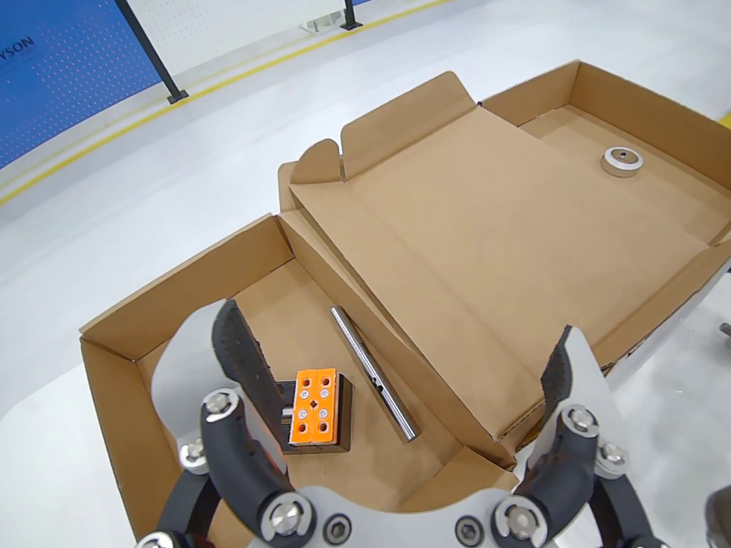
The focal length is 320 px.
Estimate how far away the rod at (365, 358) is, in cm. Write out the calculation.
Real size ≈ 15.2 cm
Endpoints: (334, 305), (414, 439)
Apparent size = sqrt((414 - 334)^2 + (439 - 305)^2) = 156 px
Distance = focal length * real size / apparent size = 320 * 15.2 / 156 = 31.2 cm
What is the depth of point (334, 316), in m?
0.32
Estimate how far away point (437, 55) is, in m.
2.16
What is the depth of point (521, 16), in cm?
242.6
